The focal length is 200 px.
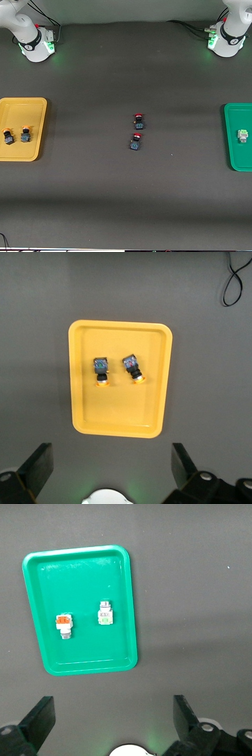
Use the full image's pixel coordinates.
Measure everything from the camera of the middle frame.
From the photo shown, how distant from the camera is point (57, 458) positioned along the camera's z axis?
2.250 feet

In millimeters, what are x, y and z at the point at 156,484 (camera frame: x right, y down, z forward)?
(104, 368, 700)

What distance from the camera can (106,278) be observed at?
0.51 metres

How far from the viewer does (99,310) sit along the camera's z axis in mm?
530

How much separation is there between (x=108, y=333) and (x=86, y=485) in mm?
542

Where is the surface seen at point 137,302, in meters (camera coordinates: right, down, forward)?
(0.030, -0.193, 0.520)

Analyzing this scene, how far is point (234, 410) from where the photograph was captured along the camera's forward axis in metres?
0.60

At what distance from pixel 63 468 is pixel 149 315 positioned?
57.6cm

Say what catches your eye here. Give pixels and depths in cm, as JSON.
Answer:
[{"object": "tray", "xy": [115, 409], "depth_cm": 61.8}]

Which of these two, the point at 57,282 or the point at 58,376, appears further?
the point at 58,376

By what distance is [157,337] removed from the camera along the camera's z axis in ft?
1.78

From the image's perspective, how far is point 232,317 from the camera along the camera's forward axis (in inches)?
20.51

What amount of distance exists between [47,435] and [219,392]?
1.802 ft

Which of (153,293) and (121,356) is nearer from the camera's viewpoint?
(153,293)

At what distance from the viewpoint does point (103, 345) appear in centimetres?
55.6

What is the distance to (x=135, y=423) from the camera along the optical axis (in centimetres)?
63.1

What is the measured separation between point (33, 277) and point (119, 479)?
67.7 centimetres

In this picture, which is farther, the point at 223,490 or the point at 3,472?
the point at 3,472
